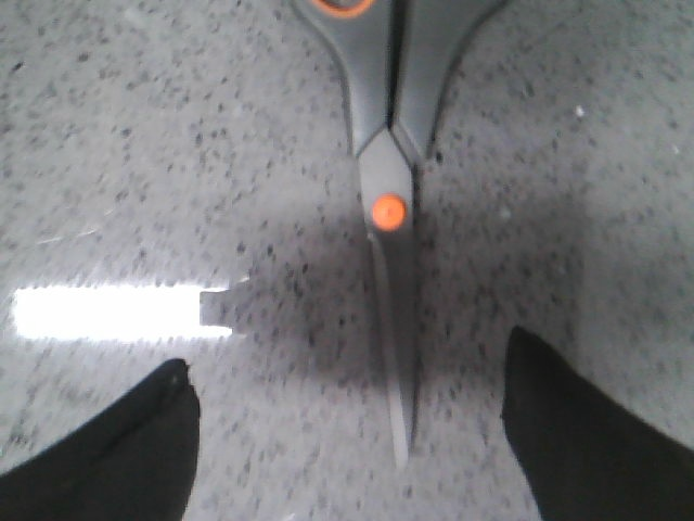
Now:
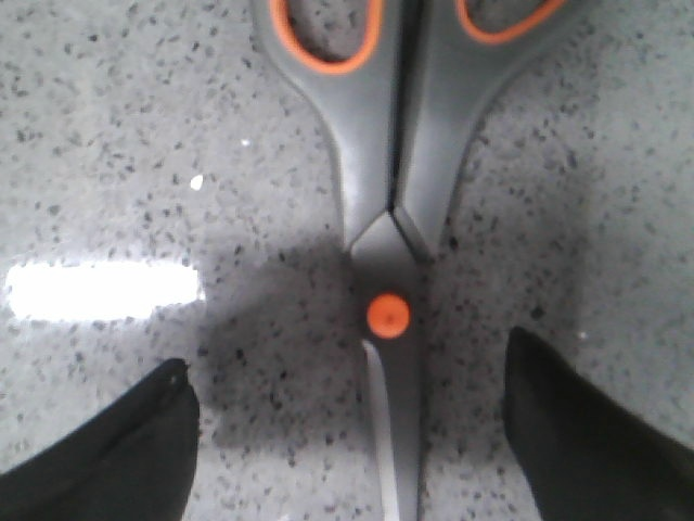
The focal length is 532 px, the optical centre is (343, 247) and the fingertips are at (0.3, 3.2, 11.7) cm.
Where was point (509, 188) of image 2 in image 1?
[481, 112]
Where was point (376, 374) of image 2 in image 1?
[378, 262]
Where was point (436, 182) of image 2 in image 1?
[424, 104]
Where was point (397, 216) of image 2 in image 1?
[394, 132]
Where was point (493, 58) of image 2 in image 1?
[465, 4]
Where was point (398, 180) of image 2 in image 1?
[394, 102]
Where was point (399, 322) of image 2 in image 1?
[396, 216]
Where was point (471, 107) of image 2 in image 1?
[448, 40]
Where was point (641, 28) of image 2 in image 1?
out of view
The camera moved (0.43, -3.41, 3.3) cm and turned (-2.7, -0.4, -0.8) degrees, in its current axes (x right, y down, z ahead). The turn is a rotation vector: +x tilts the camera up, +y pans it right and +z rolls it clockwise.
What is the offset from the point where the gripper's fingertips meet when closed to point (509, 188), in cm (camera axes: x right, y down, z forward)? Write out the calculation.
Match in image 1: (481, 112)
Lens distortion: small
With the camera's turn undone = (481, 112) rotated by (2.7, 0.4, 0.8) degrees = (489, 87)
Parallax in y = 87 - 188 = -101 px
Pixels from centre = 87 - 247 = -160 px
Depth = (focal length · move down - pixels from centre · move ahead) / parallax = (532 · (-3.41) - (-160) · 3.3) / (-101) = (-1814.12 - (-528)) / (-101) = -1286.12 / (-101) = 12.7 cm
Right of the camera = (x - centre x) · depth / focal length = (509 - 343) · 12.7 / 532 = 4.0 cm
Down from the camera = (y - centre y) · depth / focal length = (188 - 247) · 12.7 / 532 = -1.4 cm
From the fingertips = (right, down, depth) - fingertips = (4.0, -1.4, 12.7) - (0.3, 3.2, 11.7) = (3.7, -4.6, 1.0) cm
Between the fingers? no
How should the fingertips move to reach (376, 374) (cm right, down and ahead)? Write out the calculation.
Match in image 1: (378, 262)
Lens distortion: small
With the camera's turn undone = (378, 262) rotated by (2.7, 0.4, 0.8) degrees = (382, 237)
Parallax in y = 237 - 374 = -137 px
Pixels from centre = 237 - 247 = -10 px
Depth = (focal length · move down - pixels from centre · move ahead) / parallax = (532 · (-3.41) - (-10) · 3.3) / (-137) = (-1814.12 - (-33)) / (-137) = -1781.12 / (-137) = 13.0 cm
Right of the camera = (x - centre x) · depth / focal length = (376 - 343) · 13.0 / 532 = 0.8 cm
Down from the camera = (y - centre y) · depth / focal length = (374 - 247) · 13.0 / 532 = 3.1 cm
From the fingertips = (right, down, depth) - fingertips = (0.8, 3.1, 13.0) - (0.3, 3.2, 11.7) = (0.5, -0.1, 1.3) cm
Between the fingers? maybe
